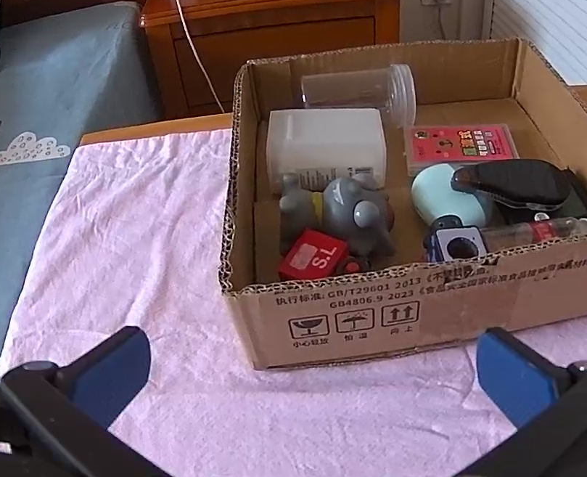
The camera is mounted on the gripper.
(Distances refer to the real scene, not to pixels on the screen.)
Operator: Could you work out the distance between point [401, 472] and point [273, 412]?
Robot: Around 7.9 centimetres
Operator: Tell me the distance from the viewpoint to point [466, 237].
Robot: Around 28.7 centimetres
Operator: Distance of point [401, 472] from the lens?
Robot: Around 26.1 centimetres
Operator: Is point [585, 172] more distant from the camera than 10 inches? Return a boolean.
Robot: True
